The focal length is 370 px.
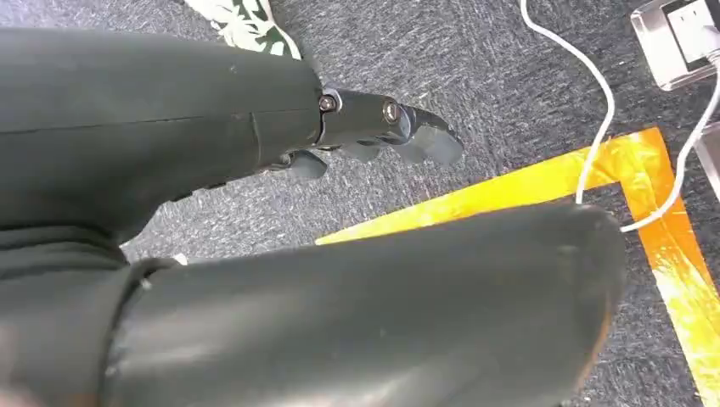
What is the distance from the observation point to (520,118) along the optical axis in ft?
0.86

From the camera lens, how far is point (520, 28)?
0.821 feet

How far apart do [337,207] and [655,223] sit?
238 mm

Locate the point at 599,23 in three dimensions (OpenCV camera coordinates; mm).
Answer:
(151, -118, 233)

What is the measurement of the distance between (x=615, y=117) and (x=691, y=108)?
0.04 metres

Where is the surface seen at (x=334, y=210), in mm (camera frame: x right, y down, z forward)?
(-29, 5, 336)

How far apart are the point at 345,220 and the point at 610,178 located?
208 millimetres

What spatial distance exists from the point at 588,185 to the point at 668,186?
0.04m

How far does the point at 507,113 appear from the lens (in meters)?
0.26

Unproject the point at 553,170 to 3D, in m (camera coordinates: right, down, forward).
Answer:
(0.133, -0.025, 0.259)

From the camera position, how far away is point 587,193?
0.829 feet

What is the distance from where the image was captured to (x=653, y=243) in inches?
9.45

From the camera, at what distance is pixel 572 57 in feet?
0.79

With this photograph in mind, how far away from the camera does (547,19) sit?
0.799ft

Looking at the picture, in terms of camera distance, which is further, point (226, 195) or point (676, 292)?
point (226, 195)

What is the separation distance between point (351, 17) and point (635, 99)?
215 millimetres

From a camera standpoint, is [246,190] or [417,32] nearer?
[417,32]

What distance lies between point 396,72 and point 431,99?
36 millimetres

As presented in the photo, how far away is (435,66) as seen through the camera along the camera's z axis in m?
0.28

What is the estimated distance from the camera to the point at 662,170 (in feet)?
0.76
